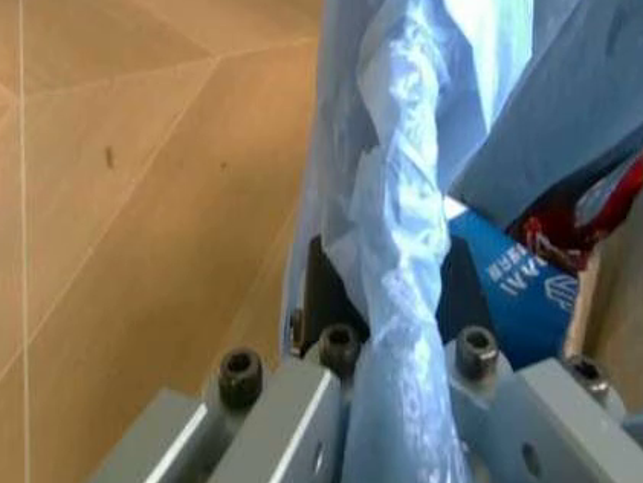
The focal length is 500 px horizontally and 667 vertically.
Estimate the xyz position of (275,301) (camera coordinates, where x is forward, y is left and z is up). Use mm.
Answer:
(460, 41, -41)

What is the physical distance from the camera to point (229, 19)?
0.56 metres

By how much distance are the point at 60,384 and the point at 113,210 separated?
125 mm

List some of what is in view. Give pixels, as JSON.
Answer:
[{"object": "blue liner", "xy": [403, 355]}]

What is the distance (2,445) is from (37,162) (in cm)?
19.6

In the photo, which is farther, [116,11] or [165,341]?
[116,11]

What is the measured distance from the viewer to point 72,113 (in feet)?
1.66

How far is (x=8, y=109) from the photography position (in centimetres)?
50.2

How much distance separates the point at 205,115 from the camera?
519 mm

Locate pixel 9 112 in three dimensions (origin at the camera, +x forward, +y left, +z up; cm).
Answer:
(50.1, 31.1, 9.7)

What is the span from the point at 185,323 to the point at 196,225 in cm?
7.3

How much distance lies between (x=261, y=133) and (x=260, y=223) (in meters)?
0.08

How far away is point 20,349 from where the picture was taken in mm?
429

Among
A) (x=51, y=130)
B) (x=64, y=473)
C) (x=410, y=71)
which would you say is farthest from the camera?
(x=51, y=130)

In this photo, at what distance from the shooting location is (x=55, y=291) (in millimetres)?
445

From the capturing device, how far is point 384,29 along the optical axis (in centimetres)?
10.1

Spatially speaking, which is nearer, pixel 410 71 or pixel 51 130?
pixel 410 71

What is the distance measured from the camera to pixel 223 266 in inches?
18.34
